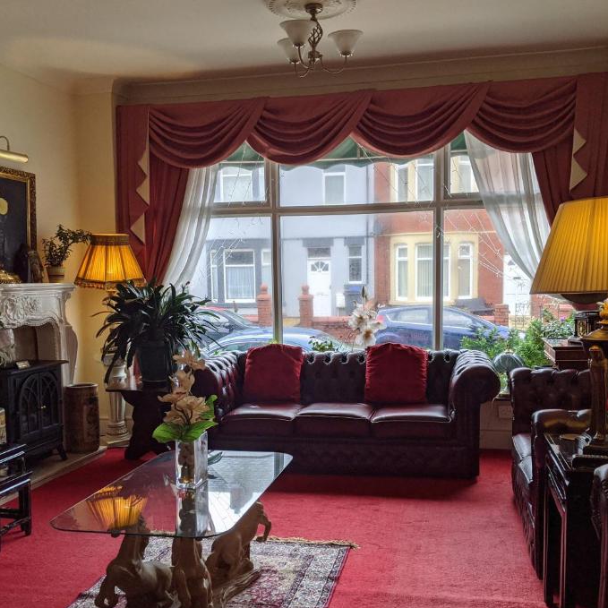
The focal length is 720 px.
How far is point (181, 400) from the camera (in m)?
2.998
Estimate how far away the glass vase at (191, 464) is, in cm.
313.5
